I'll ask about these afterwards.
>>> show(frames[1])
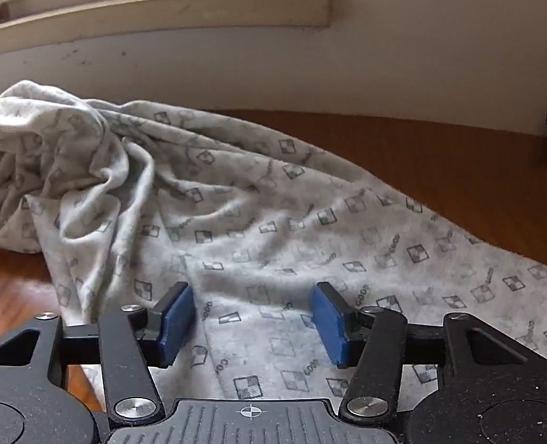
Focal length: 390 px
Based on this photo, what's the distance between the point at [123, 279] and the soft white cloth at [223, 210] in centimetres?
about 6.3 centimeters
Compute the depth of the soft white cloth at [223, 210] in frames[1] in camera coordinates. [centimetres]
about 19.9 centimeters
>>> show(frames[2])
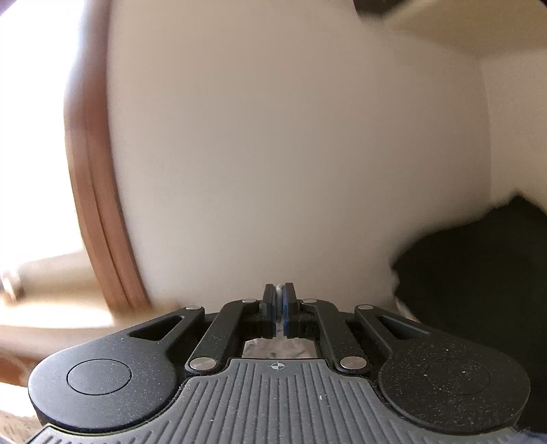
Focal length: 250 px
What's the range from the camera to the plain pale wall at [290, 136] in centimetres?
about 28.6 centimeters
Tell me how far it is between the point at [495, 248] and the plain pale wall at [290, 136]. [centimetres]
about 27.6 centimeters
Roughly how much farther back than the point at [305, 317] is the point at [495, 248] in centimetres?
about 11.9 centimeters
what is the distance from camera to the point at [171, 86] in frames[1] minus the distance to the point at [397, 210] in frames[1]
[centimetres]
about 14.4 centimeters
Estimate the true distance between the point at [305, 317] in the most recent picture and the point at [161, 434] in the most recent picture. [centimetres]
about 7.3 centimeters
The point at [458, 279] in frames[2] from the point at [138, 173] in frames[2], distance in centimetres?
about 38.1 centimeters
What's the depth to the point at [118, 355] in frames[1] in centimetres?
about 7.6 centimeters
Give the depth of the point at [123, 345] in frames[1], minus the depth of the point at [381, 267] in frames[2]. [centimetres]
-27.4 centimeters
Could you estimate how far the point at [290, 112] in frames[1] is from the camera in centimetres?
about 35.3 centimeters
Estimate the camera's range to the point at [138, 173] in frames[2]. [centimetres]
about 26.4 centimeters
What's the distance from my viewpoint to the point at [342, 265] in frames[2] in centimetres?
about 34.1 centimeters
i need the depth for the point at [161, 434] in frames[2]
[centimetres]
about 3.2 centimeters
